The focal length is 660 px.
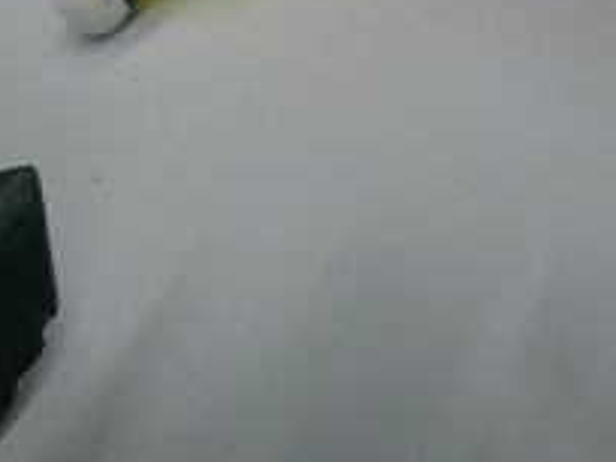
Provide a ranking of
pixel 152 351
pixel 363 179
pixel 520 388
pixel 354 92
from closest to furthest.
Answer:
pixel 520 388 < pixel 152 351 < pixel 363 179 < pixel 354 92

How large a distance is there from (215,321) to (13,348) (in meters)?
0.07

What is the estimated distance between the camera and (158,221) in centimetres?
18.3

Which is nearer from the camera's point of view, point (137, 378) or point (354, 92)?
point (137, 378)

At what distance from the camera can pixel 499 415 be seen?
5.13 inches

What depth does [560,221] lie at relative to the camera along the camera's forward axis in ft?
0.51

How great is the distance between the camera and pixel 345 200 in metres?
0.17

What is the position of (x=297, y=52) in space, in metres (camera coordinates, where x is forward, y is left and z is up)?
(0.218, 0.004, 0.059)

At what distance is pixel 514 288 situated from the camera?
0.482 ft

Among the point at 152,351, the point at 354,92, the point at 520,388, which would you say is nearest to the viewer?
the point at 520,388

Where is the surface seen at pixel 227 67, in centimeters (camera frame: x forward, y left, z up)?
(22.1, 2.7, 5.5)

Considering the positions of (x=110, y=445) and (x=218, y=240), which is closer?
(x=110, y=445)

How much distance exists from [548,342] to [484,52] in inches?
3.89

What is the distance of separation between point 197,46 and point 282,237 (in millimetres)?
97

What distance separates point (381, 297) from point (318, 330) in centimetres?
1.7

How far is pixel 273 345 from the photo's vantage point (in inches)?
5.93

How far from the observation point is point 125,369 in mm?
155

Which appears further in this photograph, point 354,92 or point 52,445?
point 354,92

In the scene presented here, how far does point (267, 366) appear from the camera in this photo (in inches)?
5.81

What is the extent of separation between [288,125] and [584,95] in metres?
0.08

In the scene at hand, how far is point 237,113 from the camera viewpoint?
0.673 feet

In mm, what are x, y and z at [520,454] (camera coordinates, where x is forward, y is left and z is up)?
(125, -40, -42)

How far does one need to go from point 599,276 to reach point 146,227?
0.12 m
